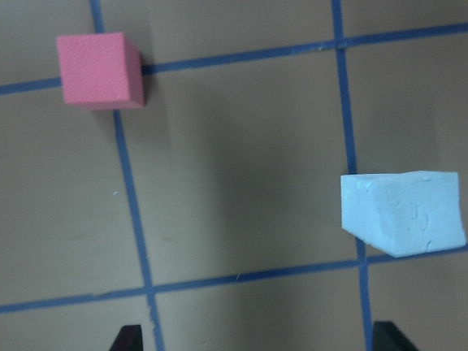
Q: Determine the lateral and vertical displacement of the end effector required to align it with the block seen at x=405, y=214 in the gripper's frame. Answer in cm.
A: 13.0cm to the right / 2.7cm up
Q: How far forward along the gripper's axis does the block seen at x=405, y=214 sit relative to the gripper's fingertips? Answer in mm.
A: around 146mm
